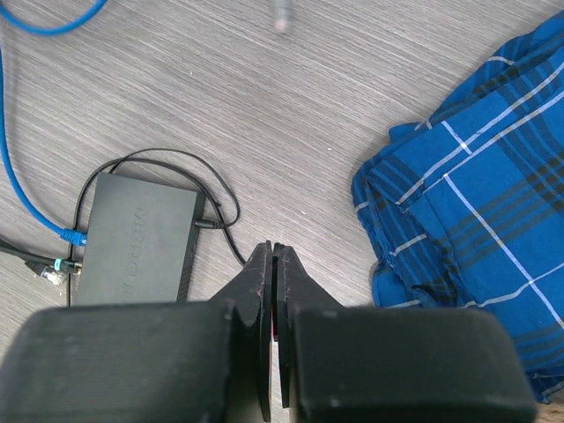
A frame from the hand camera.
Tell which is farther away: the spot at column 134, row 164 or the spot at column 447, row 177. Answer: the spot at column 134, row 164
Depth to the spot at column 168, row 156, please. Answer: 340 mm
Do you think the spot at column 451, row 209 or the spot at column 63, row 126 is closer to the camera? Answer: the spot at column 451, row 209
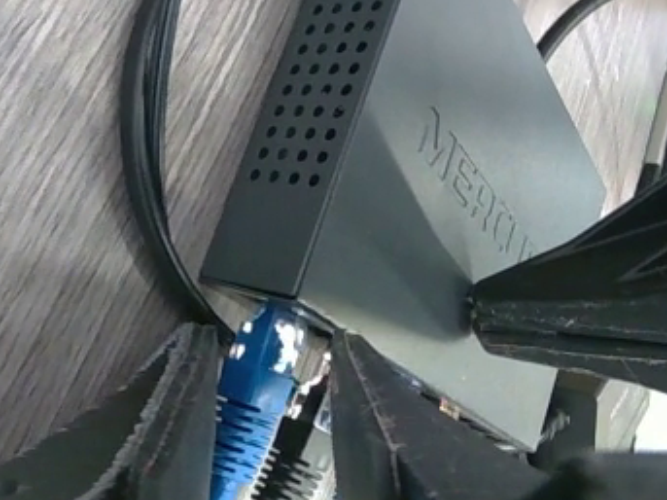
Tell which is farther away: the spot at column 133, row 495 or the spot at column 574, row 111. Answer: the spot at column 574, row 111
Depth to the spot at column 516, row 131, please. Answer: 209 mm
Do you think the spot at column 360, row 240 or the spot at column 32, row 32 is closer to the camera? Answer: the spot at column 32, row 32
